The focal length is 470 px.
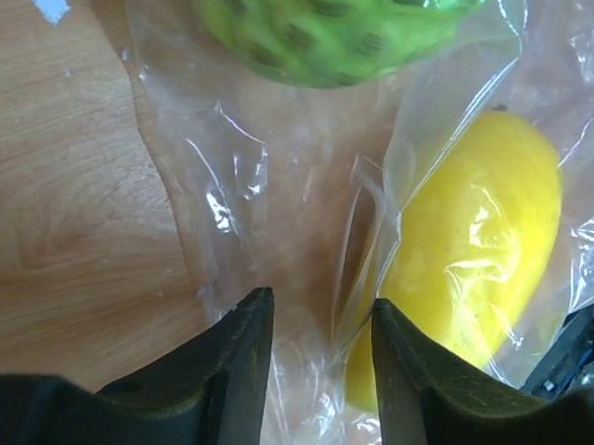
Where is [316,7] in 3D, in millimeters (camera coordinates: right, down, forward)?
(4, -46, 103)

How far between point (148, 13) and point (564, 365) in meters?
0.35

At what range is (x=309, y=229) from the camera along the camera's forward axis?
6.63 inches

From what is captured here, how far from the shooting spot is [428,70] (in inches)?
6.98

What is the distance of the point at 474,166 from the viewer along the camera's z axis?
151 mm

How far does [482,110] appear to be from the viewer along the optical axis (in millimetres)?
168

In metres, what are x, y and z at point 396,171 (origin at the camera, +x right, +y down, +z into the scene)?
(0.036, -0.019, 0.171)

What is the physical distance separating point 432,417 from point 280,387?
0.12 m

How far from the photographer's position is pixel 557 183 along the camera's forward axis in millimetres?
161

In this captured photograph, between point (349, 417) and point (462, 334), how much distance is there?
0.222ft

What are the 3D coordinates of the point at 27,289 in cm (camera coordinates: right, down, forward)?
(-6.7, 1.7, 12.0)

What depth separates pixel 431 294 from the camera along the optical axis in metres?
0.15

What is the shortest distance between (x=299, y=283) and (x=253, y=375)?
65 mm

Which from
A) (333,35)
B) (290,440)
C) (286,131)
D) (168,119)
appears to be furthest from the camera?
(290,440)

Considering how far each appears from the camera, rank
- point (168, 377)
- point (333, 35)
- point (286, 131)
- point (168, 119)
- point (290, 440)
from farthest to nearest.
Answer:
point (290, 440) → point (286, 131) → point (168, 119) → point (333, 35) → point (168, 377)

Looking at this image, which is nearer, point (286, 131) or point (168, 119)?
point (168, 119)

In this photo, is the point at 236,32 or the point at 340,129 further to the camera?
the point at 340,129

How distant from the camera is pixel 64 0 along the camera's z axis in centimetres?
11.6

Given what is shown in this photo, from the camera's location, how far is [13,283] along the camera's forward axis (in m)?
0.12

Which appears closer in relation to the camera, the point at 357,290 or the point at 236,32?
the point at 236,32

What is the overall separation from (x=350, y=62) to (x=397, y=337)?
2.58 inches

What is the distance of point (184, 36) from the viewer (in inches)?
5.25

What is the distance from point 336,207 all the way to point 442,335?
58 millimetres
